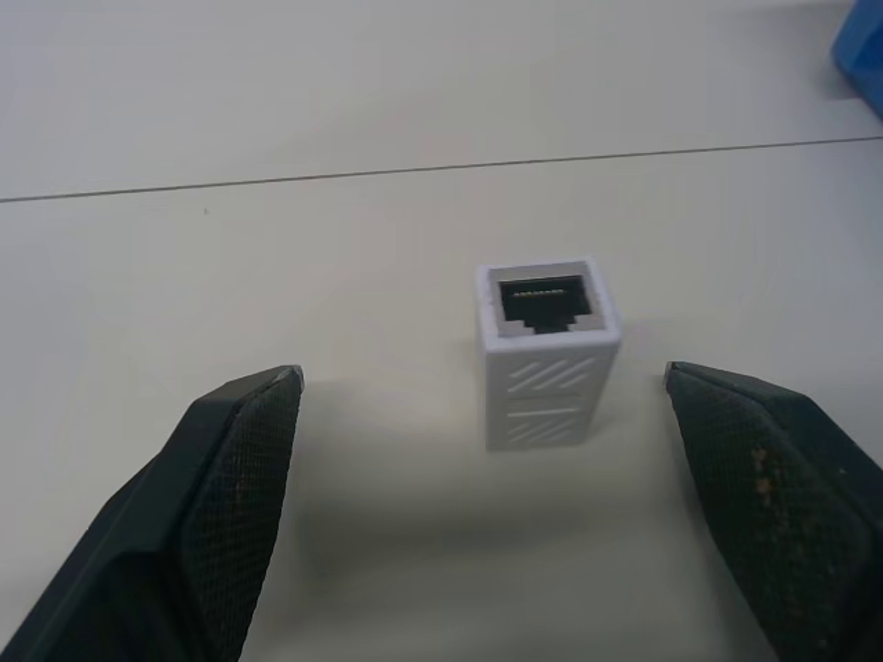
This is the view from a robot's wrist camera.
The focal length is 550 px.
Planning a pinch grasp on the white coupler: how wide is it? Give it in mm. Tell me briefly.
Around 21 mm across.

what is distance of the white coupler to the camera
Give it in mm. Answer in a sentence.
The camera is 86 mm from the white coupler.

